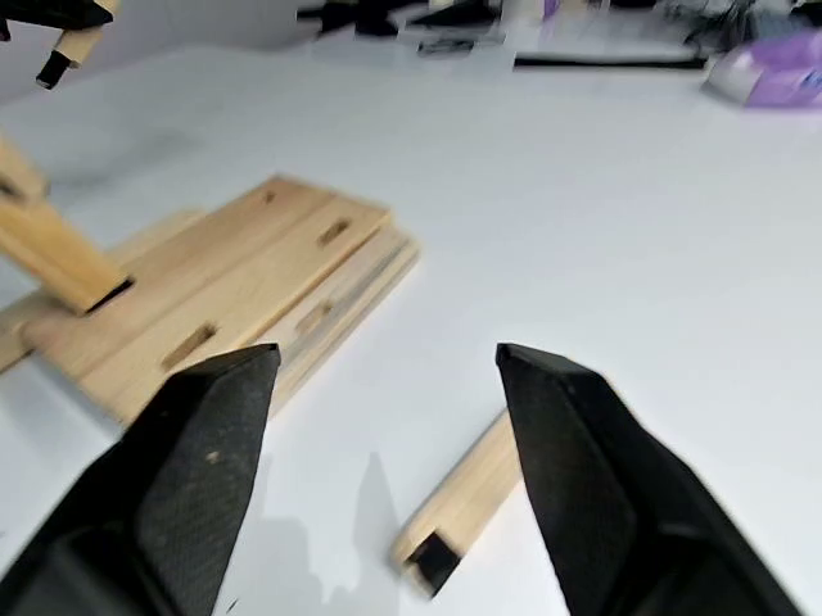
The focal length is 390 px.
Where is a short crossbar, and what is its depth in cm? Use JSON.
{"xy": [469, 507], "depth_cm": 16.8}
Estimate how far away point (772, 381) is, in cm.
21.1
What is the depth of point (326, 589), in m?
0.161
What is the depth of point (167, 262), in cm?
27.6
